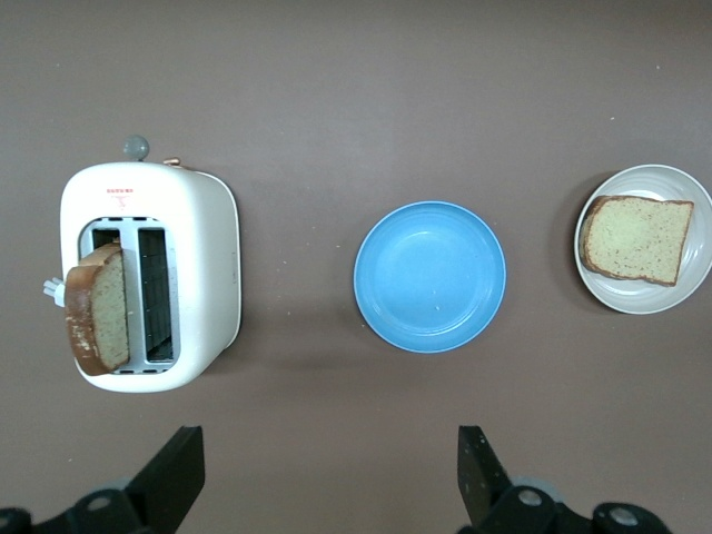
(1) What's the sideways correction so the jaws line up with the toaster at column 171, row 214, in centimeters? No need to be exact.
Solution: Something like 16 centimeters left.
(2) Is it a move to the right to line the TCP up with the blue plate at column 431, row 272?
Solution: Yes.
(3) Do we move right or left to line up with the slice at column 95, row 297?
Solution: Left, I think.
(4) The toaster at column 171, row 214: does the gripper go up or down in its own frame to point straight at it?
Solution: Move the gripper up.
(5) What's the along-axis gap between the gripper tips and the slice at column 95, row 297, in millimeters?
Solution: Close to 188 millimeters.
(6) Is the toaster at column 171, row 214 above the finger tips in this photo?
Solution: Yes.
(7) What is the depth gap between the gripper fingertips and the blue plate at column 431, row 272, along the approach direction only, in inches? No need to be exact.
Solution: 16 inches along the approach axis.
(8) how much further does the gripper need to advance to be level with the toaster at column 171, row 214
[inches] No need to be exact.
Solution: Around 9 inches to go.
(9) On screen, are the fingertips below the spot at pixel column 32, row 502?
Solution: No.
